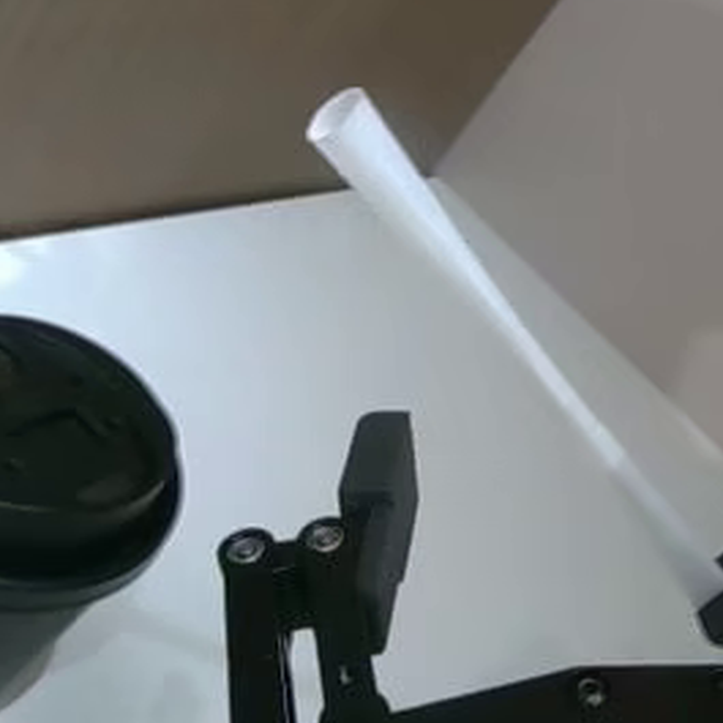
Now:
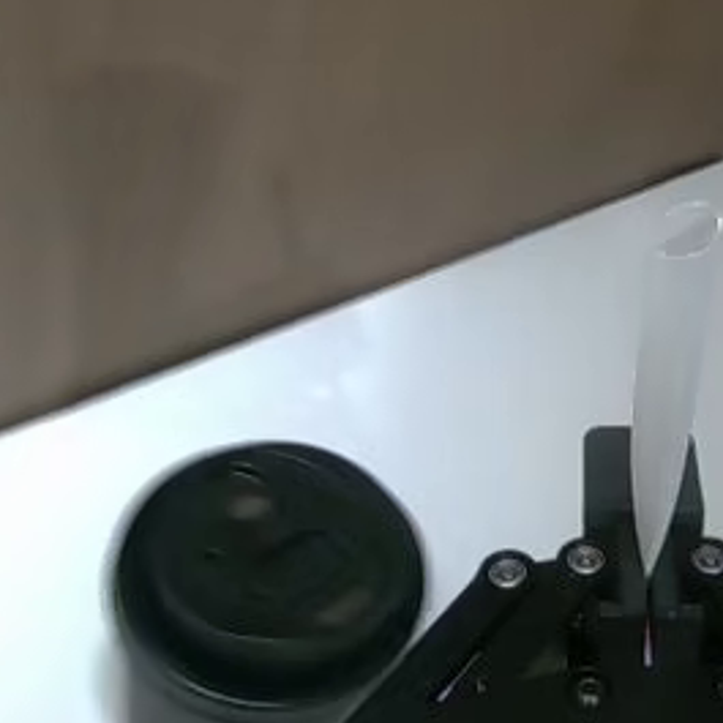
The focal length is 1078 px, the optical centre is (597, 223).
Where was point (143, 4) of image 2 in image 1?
out of view
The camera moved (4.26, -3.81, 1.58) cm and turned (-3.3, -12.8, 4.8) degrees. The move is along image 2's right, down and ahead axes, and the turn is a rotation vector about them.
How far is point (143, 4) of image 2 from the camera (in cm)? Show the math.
Same point in image 1: out of view, so can't triangulate
Estimated depth ≈ 36.4 cm
